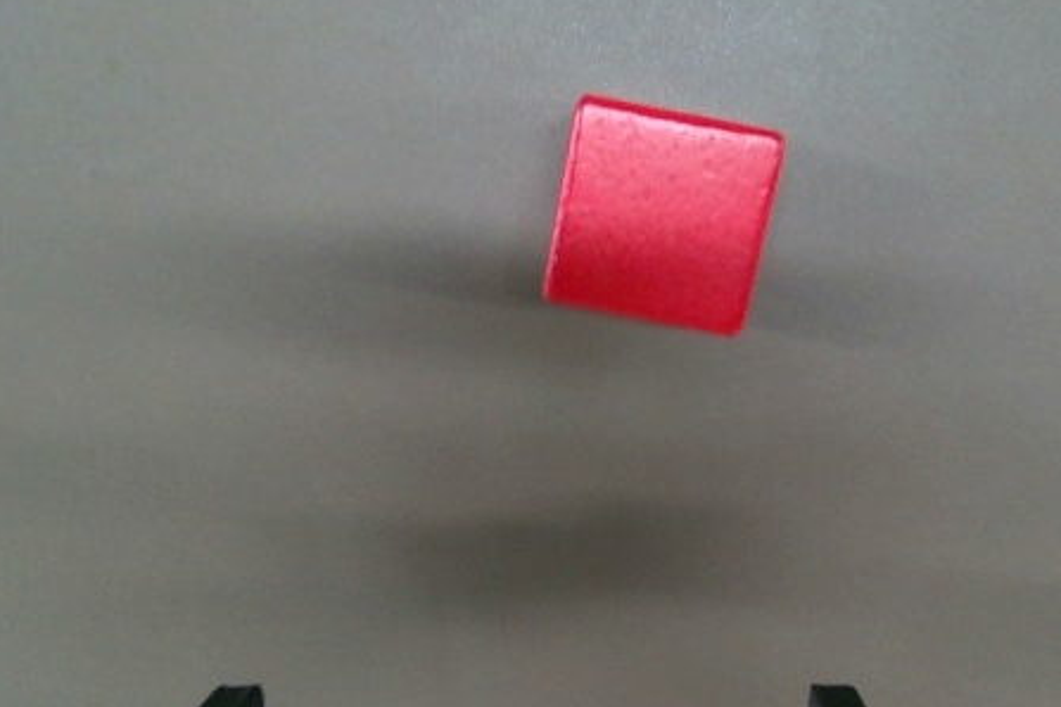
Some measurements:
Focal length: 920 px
The breadth of the red block is about 1.9 inches.
